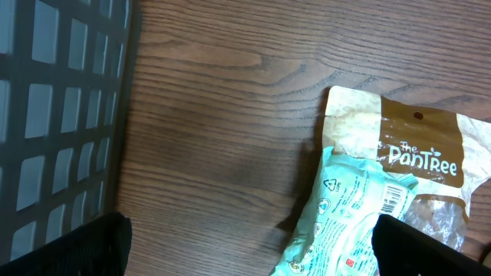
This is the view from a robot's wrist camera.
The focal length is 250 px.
Teleop check — nudging the hand 20 cm forward, would it still be short of the PanTree pouch seen at (426, 142)?
A) Yes B) No
B
Would lining up on the teal packet mean heading right?
A) No B) Yes
B
Would the hand remain short of the teal packet following a 3.8 cm forward move along its axis?
A) No B) Yes
B
sideways move needed to align with the PanTree pouch seen at (426, 142)?
A) right: 14.4 cm B) left: 14.4 cm
A
